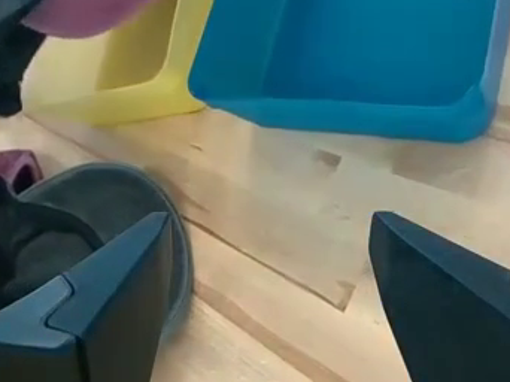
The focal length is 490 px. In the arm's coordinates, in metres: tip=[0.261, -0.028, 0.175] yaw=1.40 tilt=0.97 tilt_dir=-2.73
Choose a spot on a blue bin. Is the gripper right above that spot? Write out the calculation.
Blue bin: pixel (354, 44)
Spot straight below the gripper: (484, 310)
Offset right in the image ≈ -0.052 m
Offset up in the image ≈ 0.186 m
Image right, in the arm's axes = (cos(yaw), sin(yaw)) = (cos(1.40), sin(1.40)) = (0.170, 0.985)
Image up, in the arm's axes = (-sin(yaw), cos(yaw)) = (-0.985, 0.170)
Move = offset right × image right + offset up × image up = -0.052 × (0.170, 0.985) + 0.186 × (-0.985, 0.170) = (-0.192, -0.020) m
Target = tip + move = (0.261, -0.028) + (-0.192, -0.020) = (0.069, -0.048) m
Length of the move = √((-0.192)² + (-0.020)²) = 0.193 m
Lined up (within 0.02 m)? 0.193 ≥ 0.02, so no
